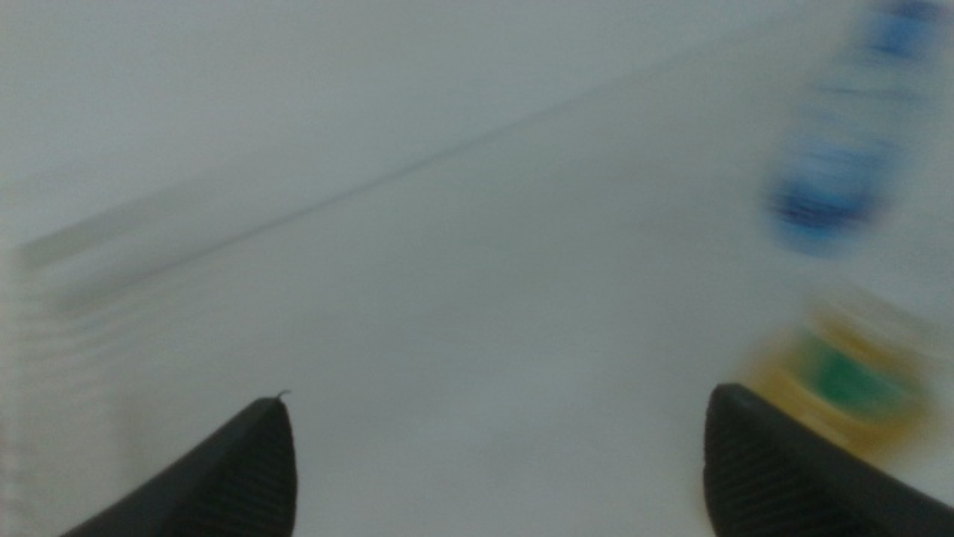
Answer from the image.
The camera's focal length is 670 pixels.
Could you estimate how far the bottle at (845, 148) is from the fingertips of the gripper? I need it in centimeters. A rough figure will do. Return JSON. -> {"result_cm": 36}
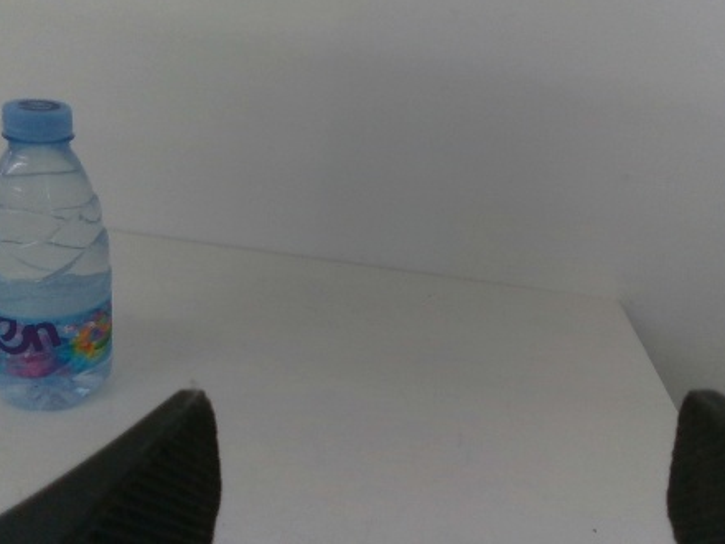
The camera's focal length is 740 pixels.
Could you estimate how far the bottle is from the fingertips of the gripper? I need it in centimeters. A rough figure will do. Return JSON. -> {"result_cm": 32}
